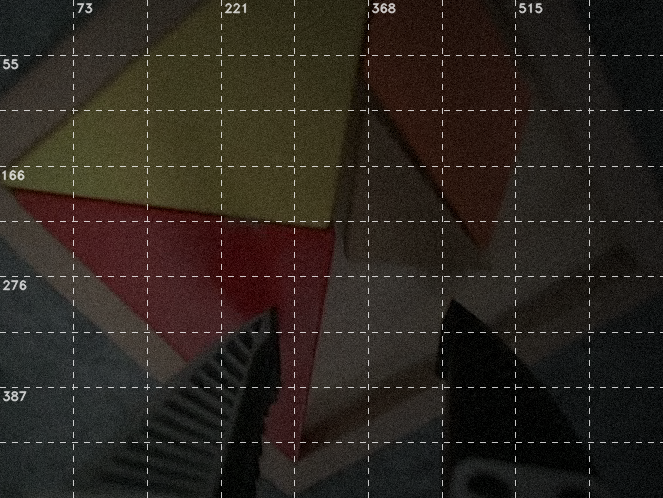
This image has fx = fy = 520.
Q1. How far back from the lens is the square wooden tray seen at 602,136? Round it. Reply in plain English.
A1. The z-distance from the camera to the square wooden tray seen at 602,136 is 0.10 meters.

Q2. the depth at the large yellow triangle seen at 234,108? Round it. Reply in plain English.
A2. The depth of the large yellow triangle seen at 234,108 is 0.10 meters.

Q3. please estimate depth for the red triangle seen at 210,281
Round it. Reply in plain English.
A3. The picture puts the red triangle seen at 210,281 at a depth of 0.12 meters.

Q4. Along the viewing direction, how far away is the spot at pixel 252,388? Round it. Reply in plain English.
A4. By my estimate, the spot at pixel 252,388 is 0.10 meters from the camera.

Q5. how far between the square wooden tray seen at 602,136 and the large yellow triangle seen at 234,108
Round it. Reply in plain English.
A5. The Euclidean distance from the square wooden tray seen at 602,136 to the large yellow triangle seen at 234,108 measures 0.07 meters.

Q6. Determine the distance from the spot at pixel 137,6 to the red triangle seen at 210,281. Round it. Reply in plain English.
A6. The vector from the spot at pixel 137,6 to the red triangle seen at 210,281 has a length of 0.06 meters.

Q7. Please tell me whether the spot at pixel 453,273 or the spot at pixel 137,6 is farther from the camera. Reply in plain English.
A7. Between the spot at pixel 453,273 and the spot at pixel 137,6, the one lying at greater depth is the spot at pixel 453,273.

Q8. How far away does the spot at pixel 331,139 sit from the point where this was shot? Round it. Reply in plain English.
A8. Along the camera's viewing axis, the spot at pixel 331,139 is 0.10 meters out.

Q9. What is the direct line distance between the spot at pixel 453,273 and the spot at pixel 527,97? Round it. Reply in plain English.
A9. The actual distance between the spot at pixel 453,273 and the spot at pixel 527,97 is close to 0.04 meters.

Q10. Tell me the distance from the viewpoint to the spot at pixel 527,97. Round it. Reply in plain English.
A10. Along the camera's viewing axis, the spot at pixel 527,97 is 0.10 meters out.

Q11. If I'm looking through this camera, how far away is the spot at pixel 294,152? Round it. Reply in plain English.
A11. Seen from the camera, the spot at pixel 294,152 lies at a depth of 0.10 meters.

